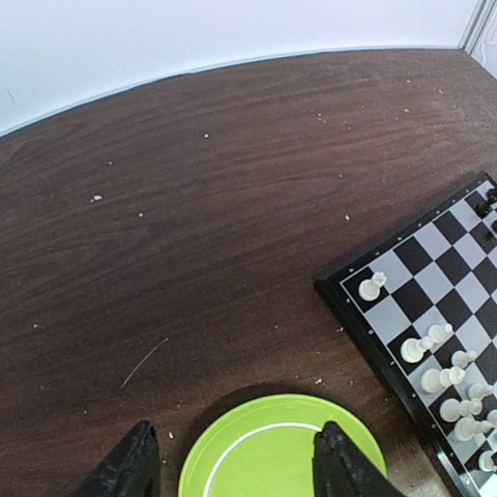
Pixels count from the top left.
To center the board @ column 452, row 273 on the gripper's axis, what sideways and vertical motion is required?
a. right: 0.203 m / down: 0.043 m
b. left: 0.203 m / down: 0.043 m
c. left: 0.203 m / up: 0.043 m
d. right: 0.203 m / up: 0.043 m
a
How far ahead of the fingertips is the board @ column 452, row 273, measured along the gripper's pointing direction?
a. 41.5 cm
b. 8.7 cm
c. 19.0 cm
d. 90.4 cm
c
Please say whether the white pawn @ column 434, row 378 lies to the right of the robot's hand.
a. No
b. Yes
b
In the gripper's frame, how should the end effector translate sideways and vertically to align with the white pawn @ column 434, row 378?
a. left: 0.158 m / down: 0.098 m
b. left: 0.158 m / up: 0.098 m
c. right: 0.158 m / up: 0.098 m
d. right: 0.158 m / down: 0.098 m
d
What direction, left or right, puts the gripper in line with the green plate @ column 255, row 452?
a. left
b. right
b
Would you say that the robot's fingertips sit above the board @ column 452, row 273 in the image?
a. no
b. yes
a
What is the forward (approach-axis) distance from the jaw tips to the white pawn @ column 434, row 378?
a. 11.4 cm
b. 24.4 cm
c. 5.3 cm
a
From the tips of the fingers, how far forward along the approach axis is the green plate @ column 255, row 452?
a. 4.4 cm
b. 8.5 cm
b
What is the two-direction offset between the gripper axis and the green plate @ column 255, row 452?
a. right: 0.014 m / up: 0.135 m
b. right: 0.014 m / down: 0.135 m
b
